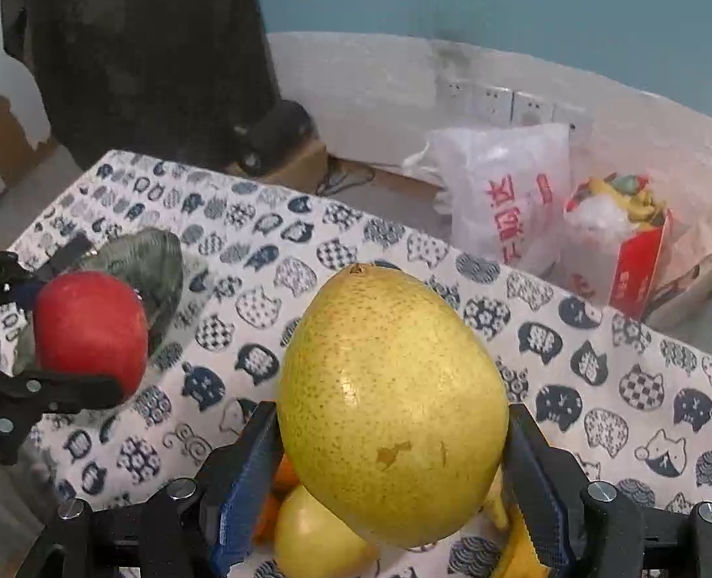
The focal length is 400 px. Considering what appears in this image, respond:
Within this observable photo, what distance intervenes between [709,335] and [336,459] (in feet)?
2.655

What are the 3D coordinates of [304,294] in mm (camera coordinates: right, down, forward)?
(-47, 5, 368)

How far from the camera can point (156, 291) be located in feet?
1.428

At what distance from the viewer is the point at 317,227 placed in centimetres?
41.3

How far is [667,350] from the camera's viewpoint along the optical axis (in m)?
0.261

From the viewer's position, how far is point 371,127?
0.974m

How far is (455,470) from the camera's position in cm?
8.5

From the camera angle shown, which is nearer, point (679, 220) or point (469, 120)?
point (679, 220)

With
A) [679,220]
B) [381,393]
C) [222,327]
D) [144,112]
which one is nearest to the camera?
[381,393]

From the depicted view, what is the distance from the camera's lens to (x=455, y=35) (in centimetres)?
67.4

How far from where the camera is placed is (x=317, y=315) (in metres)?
0.104

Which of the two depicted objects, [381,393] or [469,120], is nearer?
[381,393]

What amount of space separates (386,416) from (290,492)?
0.174m

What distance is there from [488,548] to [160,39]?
102.5cm

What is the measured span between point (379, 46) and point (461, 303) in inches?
28.20

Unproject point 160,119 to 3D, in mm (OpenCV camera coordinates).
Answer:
(-465, -399, 810)

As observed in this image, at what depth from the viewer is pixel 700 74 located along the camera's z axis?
41.6 cm

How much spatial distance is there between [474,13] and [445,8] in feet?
0.195

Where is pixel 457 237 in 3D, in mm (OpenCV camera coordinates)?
(198, -104, 772)

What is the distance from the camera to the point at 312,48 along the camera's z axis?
0.891m

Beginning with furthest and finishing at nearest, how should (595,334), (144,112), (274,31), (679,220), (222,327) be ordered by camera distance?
(274,31)
(144,112)
(679,220)
(222,327)
(595,334)

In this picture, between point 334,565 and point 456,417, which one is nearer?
point 456,417

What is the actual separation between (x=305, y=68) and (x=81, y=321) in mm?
989
